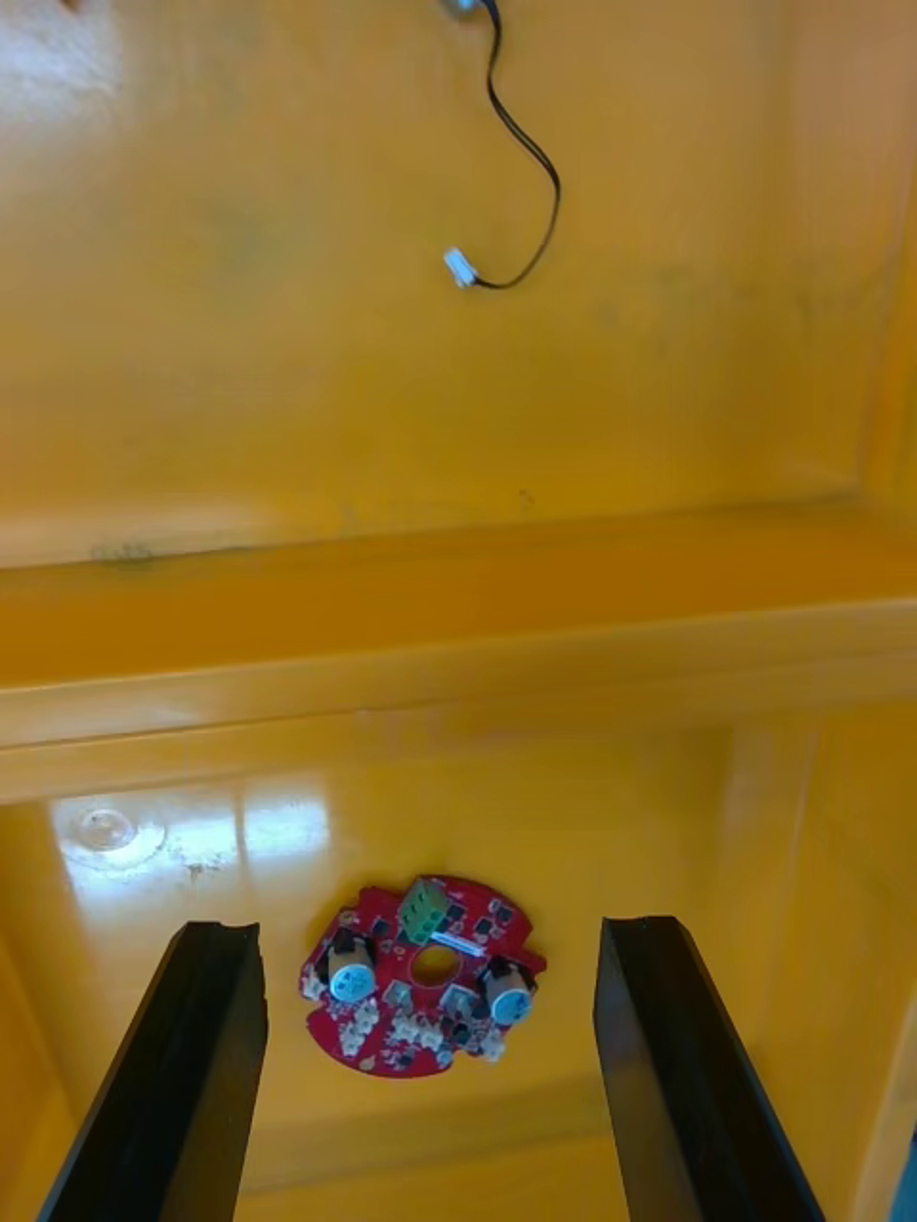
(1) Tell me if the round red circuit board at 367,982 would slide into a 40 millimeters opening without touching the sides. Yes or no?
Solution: No.
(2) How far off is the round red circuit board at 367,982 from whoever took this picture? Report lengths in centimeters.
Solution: 26.1 centimeters.
